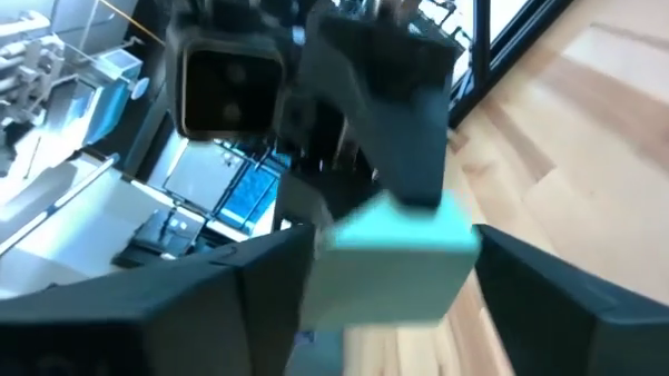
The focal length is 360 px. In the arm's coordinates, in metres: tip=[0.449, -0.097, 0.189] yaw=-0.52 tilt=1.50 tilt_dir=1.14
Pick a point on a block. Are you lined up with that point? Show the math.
Block: pixel (390, 258)
Where the gripper would land if it went straight down: below the picture
Error right in the picture: about 0.005 m
Error up in the picture: about -0.018 m, ignoring height (the point only appears above the landing spot because of the viewpoint)
Picture right, in the arm's axes = (cos(yaw), sin(yaw)) = (cos(-0.52), sin(-0.52)) = (0.868, -0.497)
Picture up, in the arm's axes = (-sin(yaw), cos(yaw)) = (0.497, 0.868)
Move = error right * picture right + error up * picture up = 0.005 * (0.868, -0.497) + (-0.018) * (0.497, 0.868) = (-0.005, -0.018) m
Goal = tip + move = (0.449, -0.097) + (-0.005, -0.018) = (0.444, -0.115) m
Length of the move = sqrt((-0.005)^2 + (-0.018)^2) = 0.019 m
Lined up (within 0.02 m)? 0.019 < 0.02, so yes
